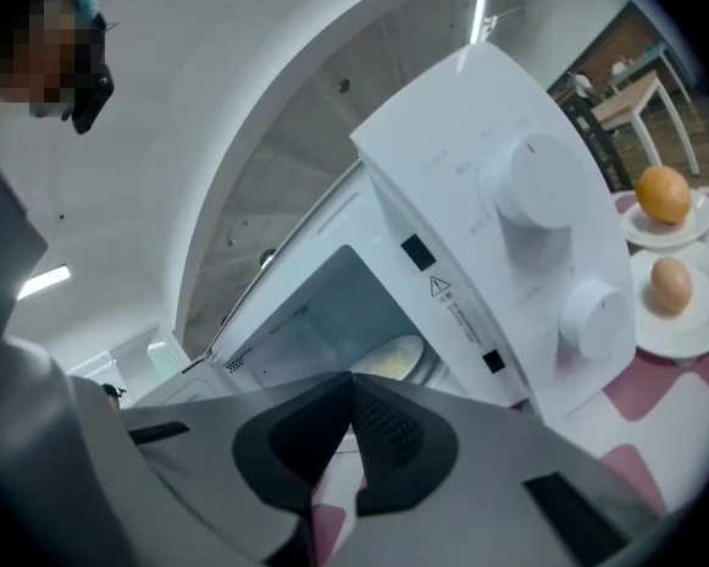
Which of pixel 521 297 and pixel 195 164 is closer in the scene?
pixel 521 297

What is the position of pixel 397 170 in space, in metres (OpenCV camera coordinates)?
(0.019, -0.048, 0.071)

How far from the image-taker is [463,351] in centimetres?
12.0

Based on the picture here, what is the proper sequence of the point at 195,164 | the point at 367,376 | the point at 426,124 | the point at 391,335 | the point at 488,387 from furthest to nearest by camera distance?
the point at 195,164
the point at 391,335
the point at 488,387
the point at 367,376
the point at 426,124

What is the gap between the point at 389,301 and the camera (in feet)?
1.282

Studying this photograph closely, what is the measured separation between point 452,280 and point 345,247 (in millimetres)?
73

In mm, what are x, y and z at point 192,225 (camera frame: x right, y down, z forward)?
(-1391, -489, 1228)

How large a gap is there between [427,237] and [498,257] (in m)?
0.041

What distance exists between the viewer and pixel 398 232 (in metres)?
0.110

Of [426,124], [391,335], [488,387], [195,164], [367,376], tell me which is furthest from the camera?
[195,164]

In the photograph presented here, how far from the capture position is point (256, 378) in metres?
0.274

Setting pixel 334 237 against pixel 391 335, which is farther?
pixel 391 335

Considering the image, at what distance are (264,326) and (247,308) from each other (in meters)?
0.031

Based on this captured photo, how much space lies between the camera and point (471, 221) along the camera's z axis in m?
0.068

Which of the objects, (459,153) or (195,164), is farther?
(195,164)

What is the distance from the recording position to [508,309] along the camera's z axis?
0.239ft

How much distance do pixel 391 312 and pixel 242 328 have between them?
0.297 meters

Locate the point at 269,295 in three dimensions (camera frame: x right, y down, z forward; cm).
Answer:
(-7.6, 1.1, 15.6)

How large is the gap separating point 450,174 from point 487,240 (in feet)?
0.104

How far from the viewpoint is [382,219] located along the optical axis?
0.361 feet

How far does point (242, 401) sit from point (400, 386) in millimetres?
75

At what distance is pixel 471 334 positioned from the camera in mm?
114

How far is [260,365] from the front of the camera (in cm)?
29.6
